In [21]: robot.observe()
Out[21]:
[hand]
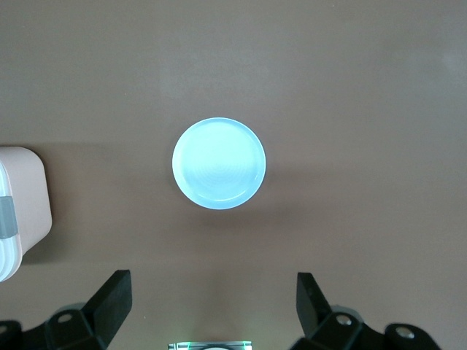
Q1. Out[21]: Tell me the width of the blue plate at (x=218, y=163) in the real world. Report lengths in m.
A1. Approximately 0.186 m

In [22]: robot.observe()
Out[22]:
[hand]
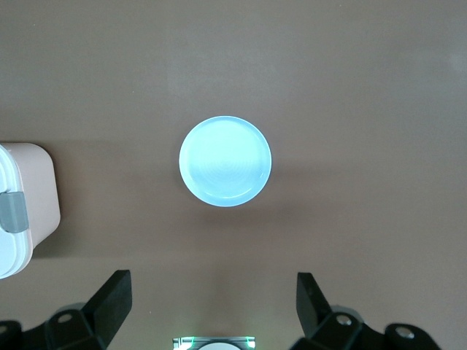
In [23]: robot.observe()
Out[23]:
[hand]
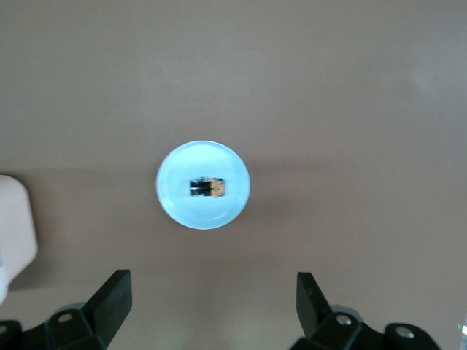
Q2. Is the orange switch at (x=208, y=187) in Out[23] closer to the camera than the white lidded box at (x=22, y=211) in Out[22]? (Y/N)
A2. N

